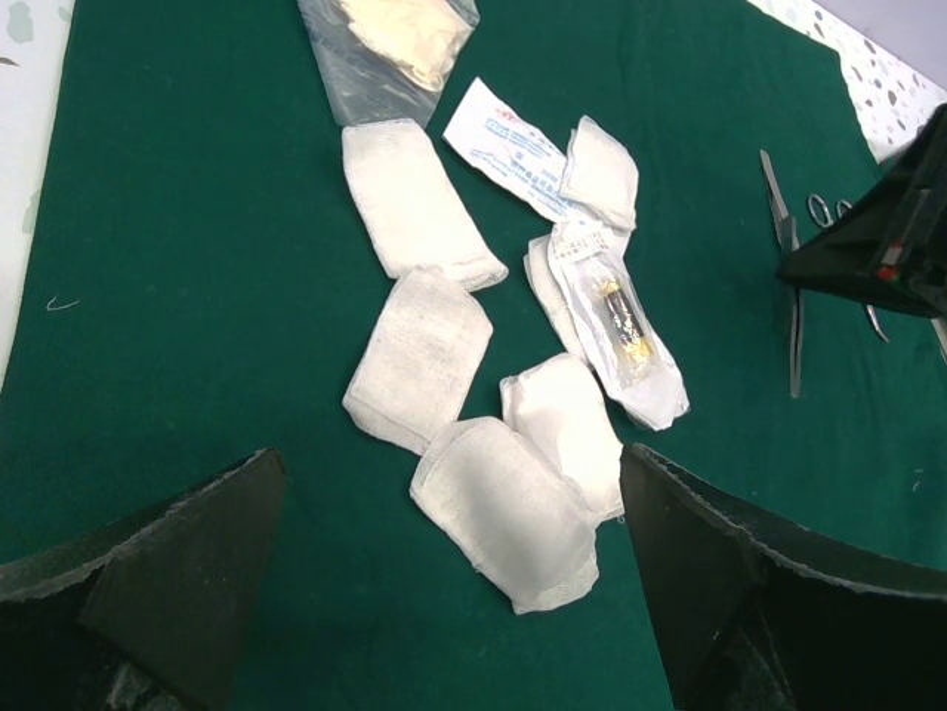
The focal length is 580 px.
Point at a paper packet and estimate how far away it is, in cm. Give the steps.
Pixel: (508, 141)
Endpoints: (458, 107), (573, 206)
Size in the image = √((573 − 458)² + (206 − 107)²) = 152 px
Real size ≈ 7.7 cm
Depth = focal length × real size ÷ size in the image = 580 × 7.7 ÷ 152 = 29.4 cm
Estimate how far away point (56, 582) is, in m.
0.071
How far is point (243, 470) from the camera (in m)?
0.124
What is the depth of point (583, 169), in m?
0.315
